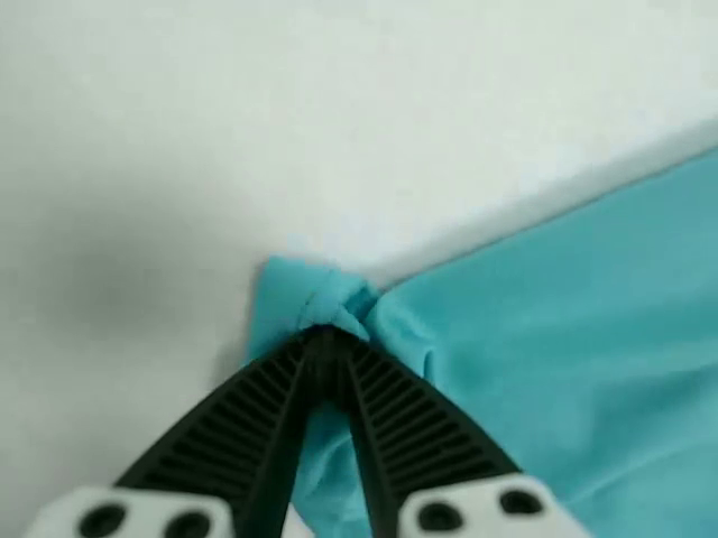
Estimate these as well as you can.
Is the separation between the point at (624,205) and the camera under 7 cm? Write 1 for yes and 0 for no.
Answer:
0
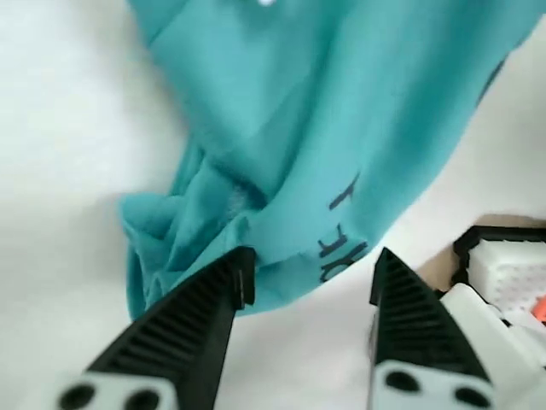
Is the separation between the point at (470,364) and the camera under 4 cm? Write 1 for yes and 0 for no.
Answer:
0
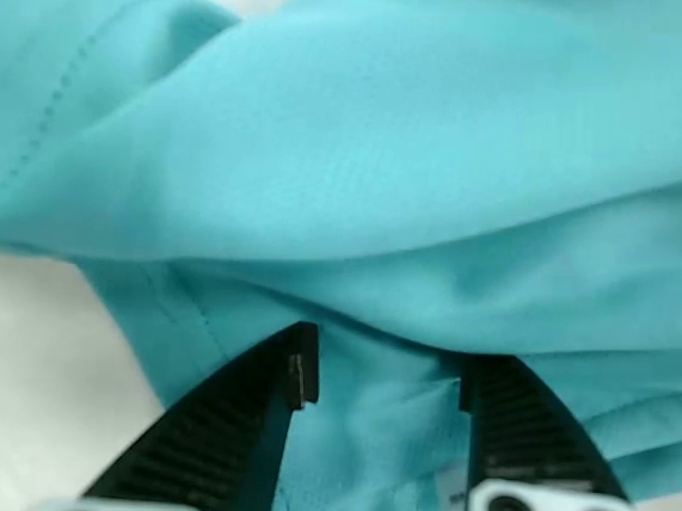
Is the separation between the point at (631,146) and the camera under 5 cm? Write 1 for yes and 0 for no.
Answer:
0
